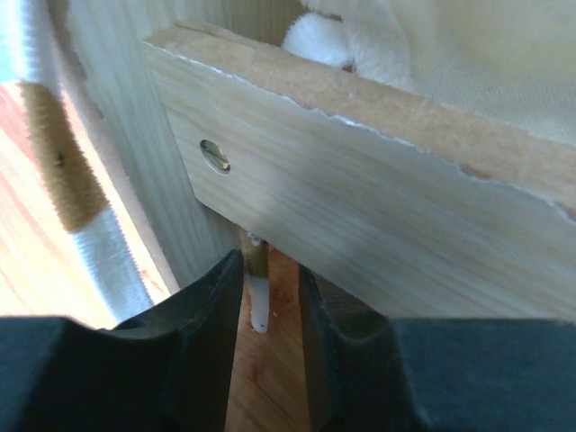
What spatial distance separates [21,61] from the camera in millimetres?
61

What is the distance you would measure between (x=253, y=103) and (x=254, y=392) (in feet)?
0.39

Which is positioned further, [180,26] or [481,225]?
[180,26]

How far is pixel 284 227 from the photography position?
3.39 inches

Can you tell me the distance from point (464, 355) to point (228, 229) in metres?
0.11

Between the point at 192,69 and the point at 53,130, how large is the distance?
30 mm

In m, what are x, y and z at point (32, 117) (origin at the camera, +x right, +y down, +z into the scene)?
(-0.048, -0.018, 0.066)

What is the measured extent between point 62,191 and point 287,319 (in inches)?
4.34

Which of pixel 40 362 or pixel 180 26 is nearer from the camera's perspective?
pixel 40 362

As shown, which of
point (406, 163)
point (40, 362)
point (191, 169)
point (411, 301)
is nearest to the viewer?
point (40, 362)

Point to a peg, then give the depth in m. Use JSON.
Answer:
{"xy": [259, 310], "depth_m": 0.150}

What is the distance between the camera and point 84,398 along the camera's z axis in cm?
3.6

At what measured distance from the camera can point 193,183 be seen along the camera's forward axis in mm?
102

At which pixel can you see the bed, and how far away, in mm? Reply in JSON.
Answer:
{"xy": [378, 207], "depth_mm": 61}

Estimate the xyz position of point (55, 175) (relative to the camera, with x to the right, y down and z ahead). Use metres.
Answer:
(-0.048, -0.008, 0.073)

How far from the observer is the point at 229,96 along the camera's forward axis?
0.07 m

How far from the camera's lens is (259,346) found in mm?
150

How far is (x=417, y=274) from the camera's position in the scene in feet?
0.22

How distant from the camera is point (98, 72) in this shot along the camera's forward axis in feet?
0.23
